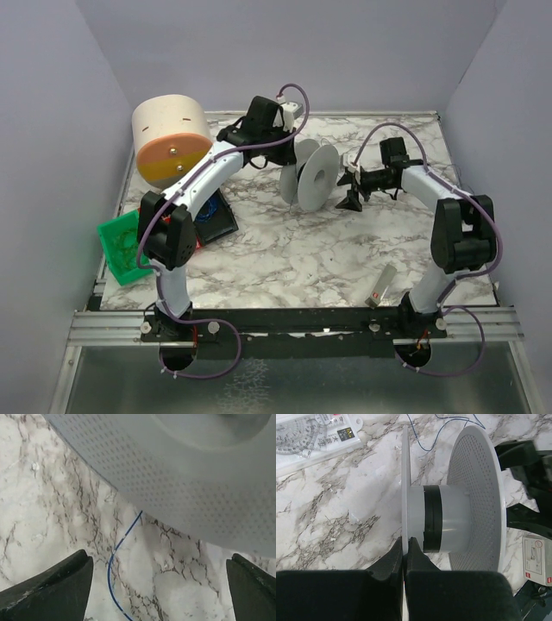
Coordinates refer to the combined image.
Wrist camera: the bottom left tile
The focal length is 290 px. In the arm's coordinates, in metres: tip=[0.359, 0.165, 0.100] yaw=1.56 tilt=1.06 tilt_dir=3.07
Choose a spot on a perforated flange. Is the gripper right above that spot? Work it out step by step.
Perforated flange: pixel (226, 448)
Going straight down, the gripper lands at: (152, 568)
Offset right in the image ≈ 0.025 m
Offset up in the image ≈ 0.039 m
Image right, in the arm's axes = (cos(yaw), sin(yaw)) = (cos(1.56), sin(1.56)) = (0.011, 1.000)
Image up, in the arm's axes = (-sin(yaw), cos(yaw)) = (-1.000, 0.011)
Move = offset right × image right + offset up × image up = 0.025 × (0.011, 1.000) + 0.039 × (-1.000, 0.011) = (-0.039, 0.025) m
Goal = tip + move = (0.359, 0.165) + (-0.039, 0.025) = (0.320, 0.190) m
Length of the move = √((-0.039)² + 0.025²) = 0.046 m
Lined up (within 0.02 m)? 0.046 ≥ 0.02, so no
